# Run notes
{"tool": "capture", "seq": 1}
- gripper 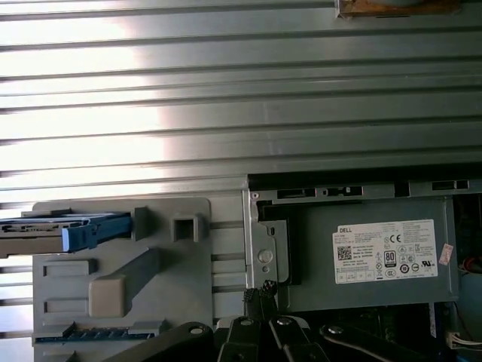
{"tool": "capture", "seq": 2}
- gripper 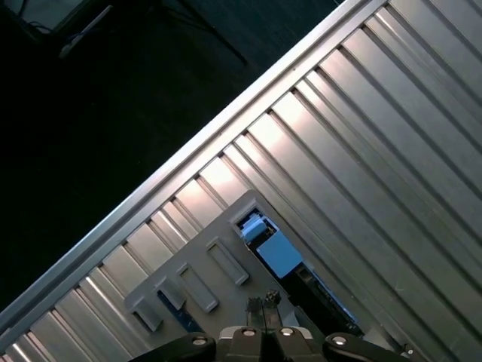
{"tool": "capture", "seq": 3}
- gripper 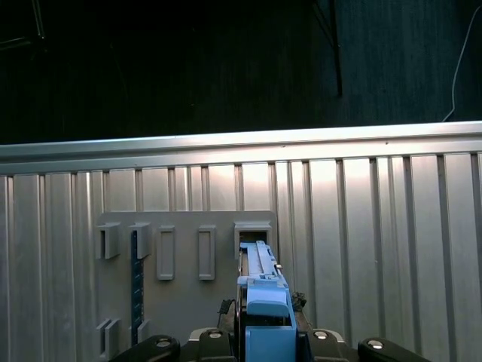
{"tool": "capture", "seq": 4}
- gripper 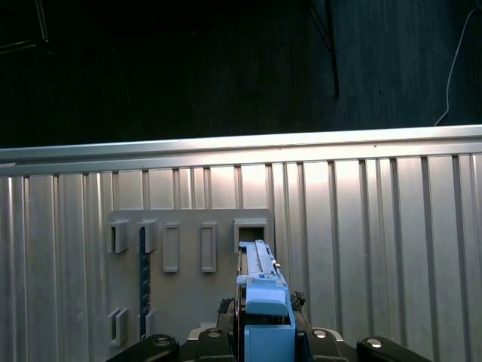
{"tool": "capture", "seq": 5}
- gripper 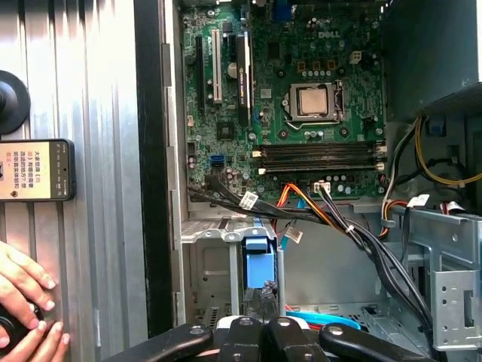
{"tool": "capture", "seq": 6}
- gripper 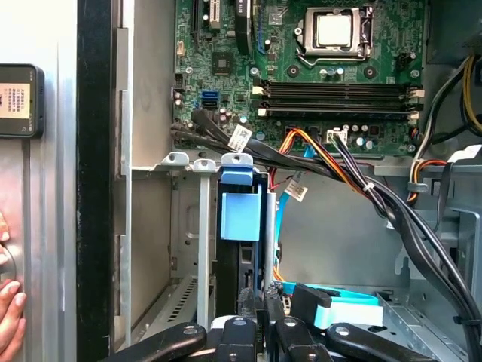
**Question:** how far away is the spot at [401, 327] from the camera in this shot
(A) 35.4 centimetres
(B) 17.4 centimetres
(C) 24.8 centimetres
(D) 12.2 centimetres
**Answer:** C

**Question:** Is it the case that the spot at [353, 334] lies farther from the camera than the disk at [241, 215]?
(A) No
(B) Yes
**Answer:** A

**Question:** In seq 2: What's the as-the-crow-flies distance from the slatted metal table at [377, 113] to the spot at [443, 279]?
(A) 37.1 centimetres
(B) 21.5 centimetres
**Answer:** B

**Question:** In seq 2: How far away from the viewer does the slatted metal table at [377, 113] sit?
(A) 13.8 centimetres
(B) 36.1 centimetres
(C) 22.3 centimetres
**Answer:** B

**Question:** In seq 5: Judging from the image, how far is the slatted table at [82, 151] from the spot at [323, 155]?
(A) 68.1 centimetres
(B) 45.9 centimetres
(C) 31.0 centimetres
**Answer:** C

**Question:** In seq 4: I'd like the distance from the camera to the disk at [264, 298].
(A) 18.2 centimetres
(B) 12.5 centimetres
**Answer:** B

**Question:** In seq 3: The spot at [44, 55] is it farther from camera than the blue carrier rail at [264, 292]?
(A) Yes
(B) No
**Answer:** A

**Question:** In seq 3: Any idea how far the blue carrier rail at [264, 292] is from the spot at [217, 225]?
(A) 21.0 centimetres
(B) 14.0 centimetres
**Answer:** A

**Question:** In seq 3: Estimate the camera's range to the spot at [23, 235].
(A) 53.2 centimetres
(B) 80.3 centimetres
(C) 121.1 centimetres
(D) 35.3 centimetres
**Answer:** D

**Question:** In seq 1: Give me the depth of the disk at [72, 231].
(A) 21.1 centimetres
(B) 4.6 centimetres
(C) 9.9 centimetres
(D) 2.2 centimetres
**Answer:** A

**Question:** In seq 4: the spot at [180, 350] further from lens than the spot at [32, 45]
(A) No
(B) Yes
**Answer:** A

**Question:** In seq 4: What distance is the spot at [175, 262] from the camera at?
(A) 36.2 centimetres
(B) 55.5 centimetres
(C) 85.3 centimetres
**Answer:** A

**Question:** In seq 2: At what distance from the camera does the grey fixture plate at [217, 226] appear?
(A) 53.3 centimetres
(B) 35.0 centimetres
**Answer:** B

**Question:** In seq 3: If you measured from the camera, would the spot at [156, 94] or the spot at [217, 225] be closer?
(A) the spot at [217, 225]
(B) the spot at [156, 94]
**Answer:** A

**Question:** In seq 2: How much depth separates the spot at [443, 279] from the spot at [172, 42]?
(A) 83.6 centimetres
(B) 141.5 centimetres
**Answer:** A

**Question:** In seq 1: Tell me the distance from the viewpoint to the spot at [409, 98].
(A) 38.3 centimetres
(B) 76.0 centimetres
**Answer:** A

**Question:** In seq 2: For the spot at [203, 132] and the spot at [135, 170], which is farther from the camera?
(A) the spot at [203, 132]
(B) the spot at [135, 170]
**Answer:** B

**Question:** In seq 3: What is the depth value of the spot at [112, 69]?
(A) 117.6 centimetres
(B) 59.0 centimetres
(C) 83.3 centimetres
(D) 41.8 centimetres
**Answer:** A

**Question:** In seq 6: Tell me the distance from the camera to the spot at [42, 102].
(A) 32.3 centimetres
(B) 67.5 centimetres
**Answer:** A

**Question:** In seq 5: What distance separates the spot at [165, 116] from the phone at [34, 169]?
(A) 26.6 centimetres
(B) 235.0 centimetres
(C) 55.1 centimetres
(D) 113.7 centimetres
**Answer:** A

